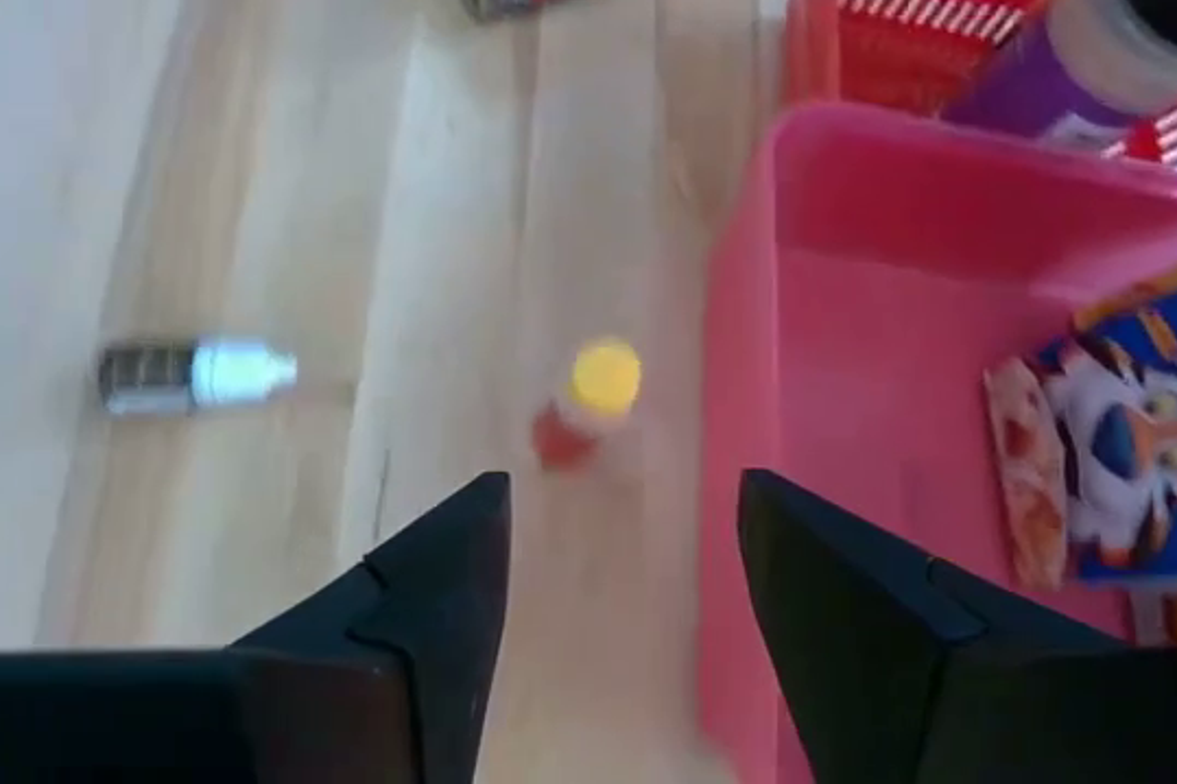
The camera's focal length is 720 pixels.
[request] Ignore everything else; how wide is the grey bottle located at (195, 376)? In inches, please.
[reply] 0.8 inches or so.
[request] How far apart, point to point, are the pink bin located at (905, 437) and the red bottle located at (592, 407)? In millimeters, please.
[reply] Around 134 millimeters, point to point.
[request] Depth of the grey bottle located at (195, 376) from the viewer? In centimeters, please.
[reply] I'd estimate 19.2 centimeters.
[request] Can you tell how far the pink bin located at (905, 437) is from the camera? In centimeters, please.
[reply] Roughly 24.0 centimeters.
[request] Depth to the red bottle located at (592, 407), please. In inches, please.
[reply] I'd estimate 6.4 inches.
